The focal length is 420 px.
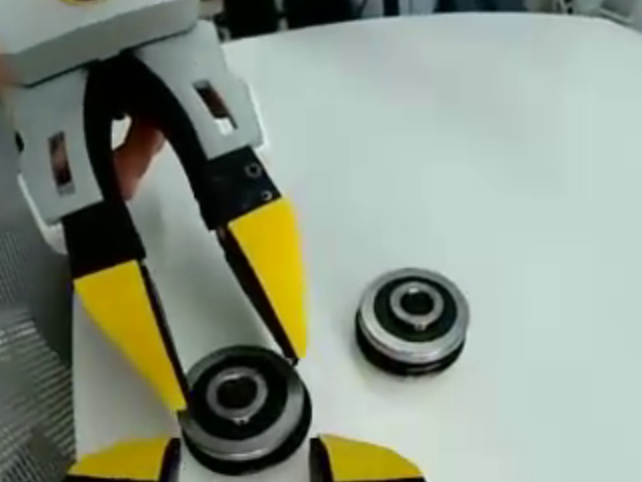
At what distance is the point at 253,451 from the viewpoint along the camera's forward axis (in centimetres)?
11.3

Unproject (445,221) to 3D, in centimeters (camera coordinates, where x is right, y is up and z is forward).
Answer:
(6.6, 1.0, 21.8)

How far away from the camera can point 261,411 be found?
0.397ft

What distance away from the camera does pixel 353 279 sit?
18.9 cm

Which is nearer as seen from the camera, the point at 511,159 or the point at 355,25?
the point at 511,159

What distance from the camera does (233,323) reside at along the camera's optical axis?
6.75 inches

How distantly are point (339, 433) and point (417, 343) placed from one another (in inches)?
1.59

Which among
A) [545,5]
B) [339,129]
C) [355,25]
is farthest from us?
[545,5]

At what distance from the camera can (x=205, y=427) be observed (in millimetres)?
118

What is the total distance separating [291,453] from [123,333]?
63 millimetres

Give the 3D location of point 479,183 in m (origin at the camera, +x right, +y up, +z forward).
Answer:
(0.097, 0.034, 0.244)

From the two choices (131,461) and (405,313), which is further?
(405,313)

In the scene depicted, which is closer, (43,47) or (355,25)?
(43,47)

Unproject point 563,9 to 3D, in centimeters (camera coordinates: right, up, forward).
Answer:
(140.5, 123.2, 180.5)

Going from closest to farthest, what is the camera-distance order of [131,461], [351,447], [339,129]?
[131,461] < [351,447] < [339,129]

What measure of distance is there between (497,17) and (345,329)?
0.74 meters

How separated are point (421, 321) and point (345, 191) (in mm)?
114

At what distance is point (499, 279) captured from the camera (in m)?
0.18

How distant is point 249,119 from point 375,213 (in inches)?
4.09

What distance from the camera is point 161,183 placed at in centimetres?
25.8

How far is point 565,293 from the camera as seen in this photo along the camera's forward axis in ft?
0.58

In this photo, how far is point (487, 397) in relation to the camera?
141 millimetres

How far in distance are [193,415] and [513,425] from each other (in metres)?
0.11
